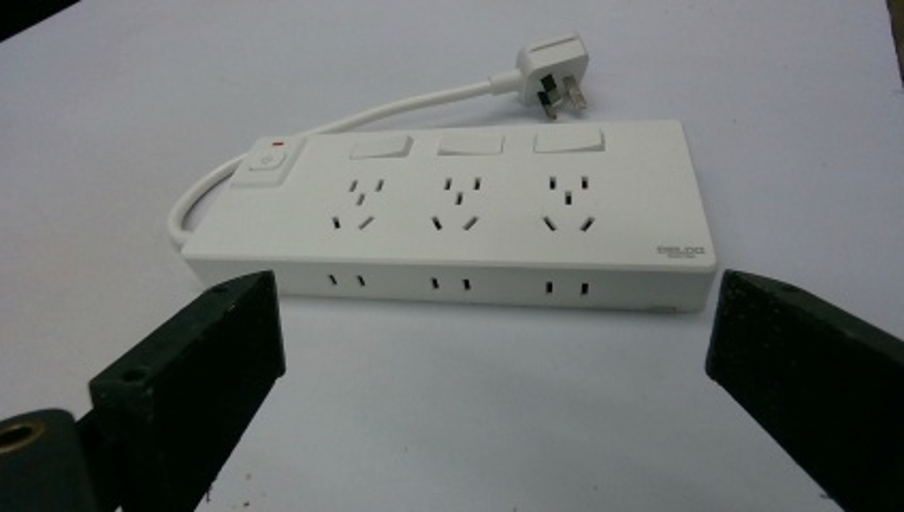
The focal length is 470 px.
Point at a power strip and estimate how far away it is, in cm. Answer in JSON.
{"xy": [538, 216], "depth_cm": 18.0}
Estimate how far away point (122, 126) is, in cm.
33.8
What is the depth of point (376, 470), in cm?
15.1
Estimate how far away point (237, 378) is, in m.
0.075
